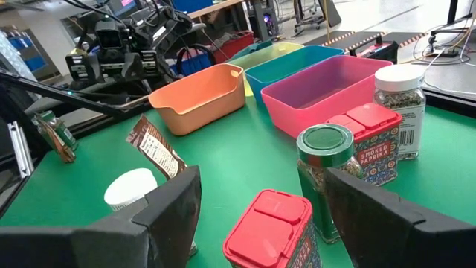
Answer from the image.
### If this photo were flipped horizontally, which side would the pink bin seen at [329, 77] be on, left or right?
left

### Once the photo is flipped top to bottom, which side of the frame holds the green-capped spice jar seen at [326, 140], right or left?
right

